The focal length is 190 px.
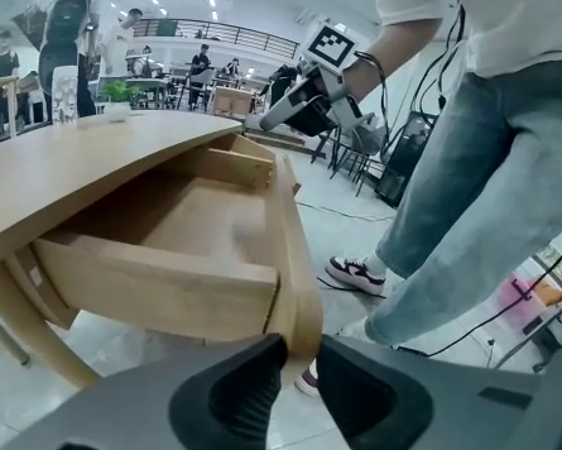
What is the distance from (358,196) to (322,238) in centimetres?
114.4

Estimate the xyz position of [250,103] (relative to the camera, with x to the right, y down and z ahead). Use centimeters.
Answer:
(-52.5, -202.6, 291.2)

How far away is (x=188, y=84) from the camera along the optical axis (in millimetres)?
3007

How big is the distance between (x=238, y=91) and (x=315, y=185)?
2203mm

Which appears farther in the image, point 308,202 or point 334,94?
point 308,202

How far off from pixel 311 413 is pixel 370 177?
2.905 meters

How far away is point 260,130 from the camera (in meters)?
3.187

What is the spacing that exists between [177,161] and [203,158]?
0.221 feet

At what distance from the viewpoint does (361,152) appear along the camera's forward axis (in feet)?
7.022

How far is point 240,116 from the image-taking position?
10.512 feet

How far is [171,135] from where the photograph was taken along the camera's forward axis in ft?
0.920

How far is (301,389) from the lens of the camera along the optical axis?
0.376 metres

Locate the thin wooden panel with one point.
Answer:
[293, 261]

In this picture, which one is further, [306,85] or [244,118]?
[244,118]

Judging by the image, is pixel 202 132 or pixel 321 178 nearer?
pixel 202 132

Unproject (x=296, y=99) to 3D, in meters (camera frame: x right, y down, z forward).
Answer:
(0.021, -0.202, 0.278)

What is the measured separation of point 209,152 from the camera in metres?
0.420

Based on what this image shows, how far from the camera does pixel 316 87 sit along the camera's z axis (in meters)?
0.267
